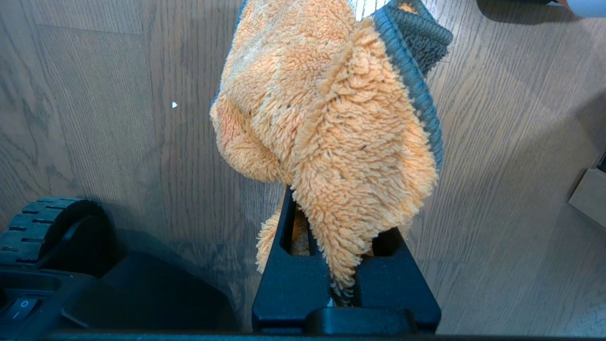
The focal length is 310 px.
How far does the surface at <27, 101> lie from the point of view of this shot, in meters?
0.403 m
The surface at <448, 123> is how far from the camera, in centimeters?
40.4 cm
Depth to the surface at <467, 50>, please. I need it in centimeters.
36.4 cm
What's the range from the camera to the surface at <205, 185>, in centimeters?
45.4 cm
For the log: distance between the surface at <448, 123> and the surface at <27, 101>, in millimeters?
569 mm
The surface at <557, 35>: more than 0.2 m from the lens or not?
yes
